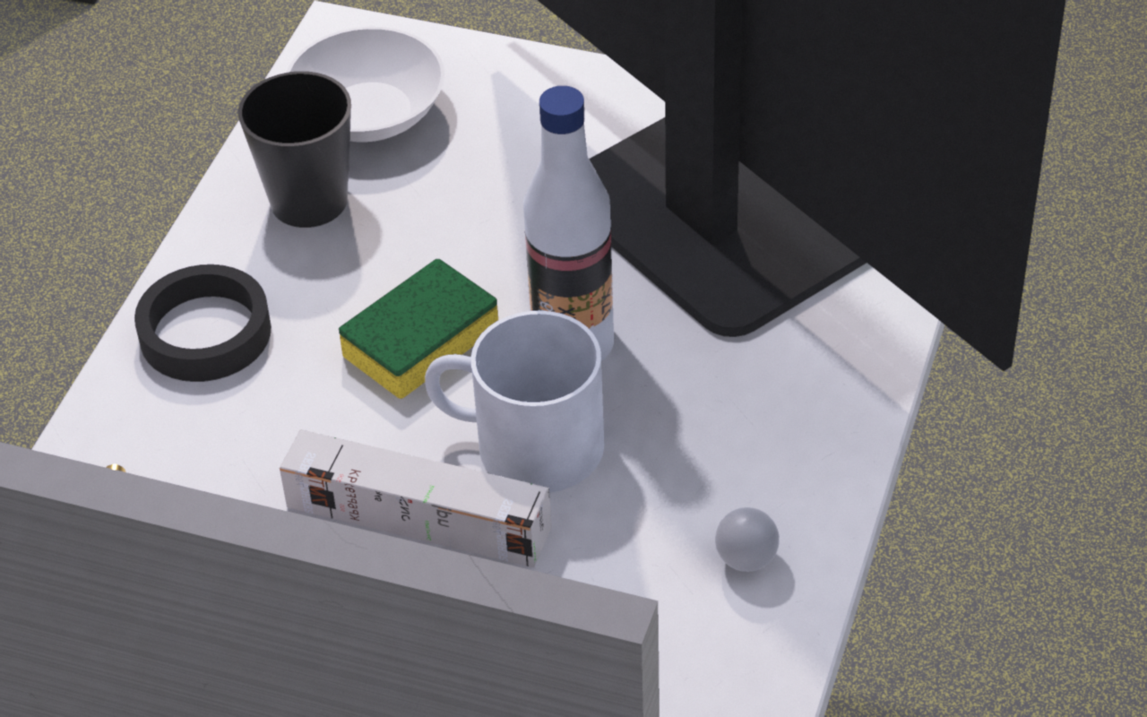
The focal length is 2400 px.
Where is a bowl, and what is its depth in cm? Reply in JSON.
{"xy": [378, 76], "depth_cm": 195.7}
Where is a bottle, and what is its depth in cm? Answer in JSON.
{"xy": [569, 222], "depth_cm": 163.3}
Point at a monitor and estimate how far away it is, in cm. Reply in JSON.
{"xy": [838, 139], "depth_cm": 164.4}
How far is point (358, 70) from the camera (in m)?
1.96
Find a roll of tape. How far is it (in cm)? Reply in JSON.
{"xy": [214, 356], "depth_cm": 172.5}
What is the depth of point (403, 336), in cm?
172.3
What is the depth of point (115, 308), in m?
2.72
